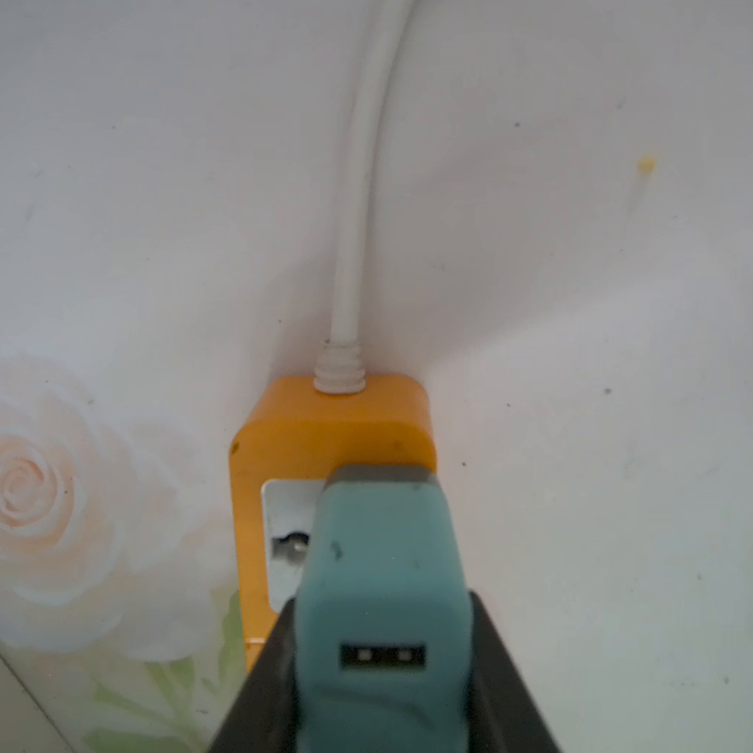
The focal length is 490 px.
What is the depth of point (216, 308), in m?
0.149
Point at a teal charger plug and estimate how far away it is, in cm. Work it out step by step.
Pixel: (385, 620)
Edges: (294, 609), (471, 609)
Size in the image = 471 − 294 = 177 px
Actual size ≈ 2.7 cm
Distance from the camera = focal length × actual size / size in the image = 490 × 2.7 / 177 = 7.5 cm
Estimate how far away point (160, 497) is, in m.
0.167
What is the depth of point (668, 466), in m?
0.143
